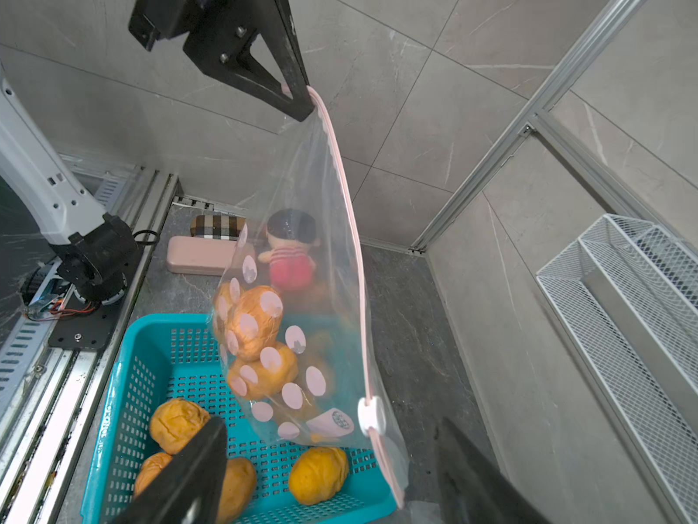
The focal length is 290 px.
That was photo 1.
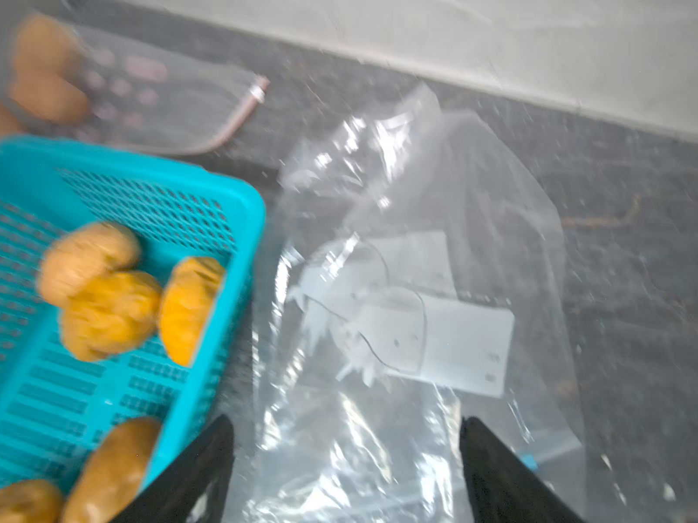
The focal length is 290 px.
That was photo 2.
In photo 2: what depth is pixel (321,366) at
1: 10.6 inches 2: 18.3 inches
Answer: 1: 10.6 inches
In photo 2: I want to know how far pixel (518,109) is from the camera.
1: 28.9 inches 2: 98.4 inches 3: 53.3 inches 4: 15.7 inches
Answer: 4: 15.7 inches
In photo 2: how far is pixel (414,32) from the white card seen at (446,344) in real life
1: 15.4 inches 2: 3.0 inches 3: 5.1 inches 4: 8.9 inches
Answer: 1: 15.4 inches
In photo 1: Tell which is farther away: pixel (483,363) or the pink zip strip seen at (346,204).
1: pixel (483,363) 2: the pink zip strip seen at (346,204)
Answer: 1: pixel (483,363)
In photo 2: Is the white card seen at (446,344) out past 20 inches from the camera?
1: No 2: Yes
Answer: 1: No
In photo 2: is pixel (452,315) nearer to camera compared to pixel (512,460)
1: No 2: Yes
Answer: 1: No
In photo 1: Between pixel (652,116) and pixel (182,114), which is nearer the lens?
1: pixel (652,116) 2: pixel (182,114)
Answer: 1: pixel (652,116)
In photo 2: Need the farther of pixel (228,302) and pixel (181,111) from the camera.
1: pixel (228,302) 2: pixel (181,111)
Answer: 2: pixel (181,111)
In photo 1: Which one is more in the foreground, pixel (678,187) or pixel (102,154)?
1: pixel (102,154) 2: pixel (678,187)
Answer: 2: pixel (678,187)
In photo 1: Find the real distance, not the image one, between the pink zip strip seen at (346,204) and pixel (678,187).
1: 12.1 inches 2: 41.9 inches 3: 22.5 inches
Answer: 3: 22.5 inches
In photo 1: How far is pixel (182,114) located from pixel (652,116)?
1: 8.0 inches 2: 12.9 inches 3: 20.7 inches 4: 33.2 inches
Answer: 4: 33.2 inches
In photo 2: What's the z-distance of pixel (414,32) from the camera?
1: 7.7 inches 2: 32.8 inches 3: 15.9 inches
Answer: 3: 15.9 inches
